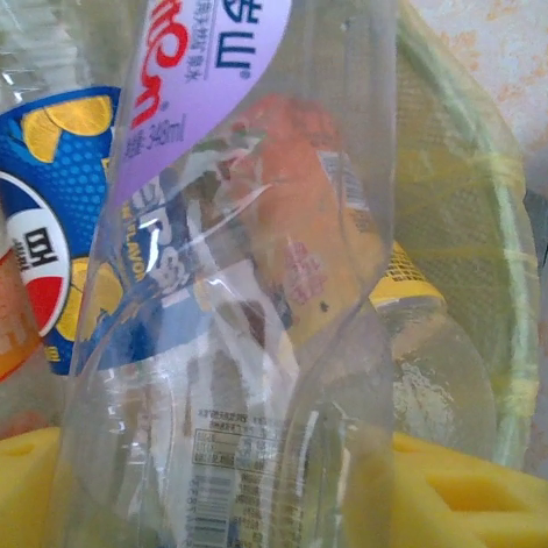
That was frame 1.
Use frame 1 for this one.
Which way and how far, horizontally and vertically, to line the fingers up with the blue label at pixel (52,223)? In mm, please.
left: 43, then up: 31

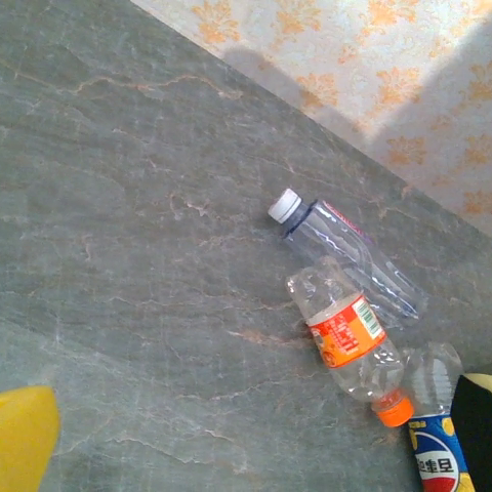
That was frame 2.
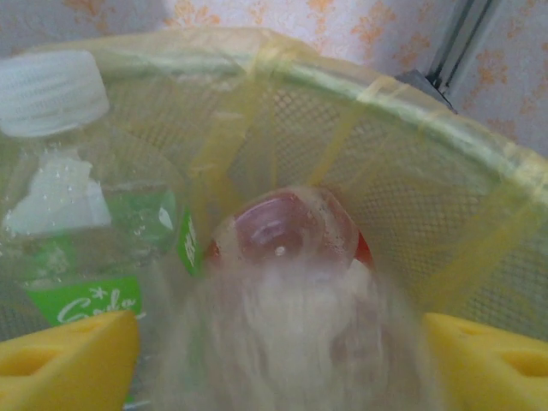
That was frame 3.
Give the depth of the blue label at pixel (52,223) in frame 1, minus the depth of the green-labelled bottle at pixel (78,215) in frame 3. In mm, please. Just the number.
21

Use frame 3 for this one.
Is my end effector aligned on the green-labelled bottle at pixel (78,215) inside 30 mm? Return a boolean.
false

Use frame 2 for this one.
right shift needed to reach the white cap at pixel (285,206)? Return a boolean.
true

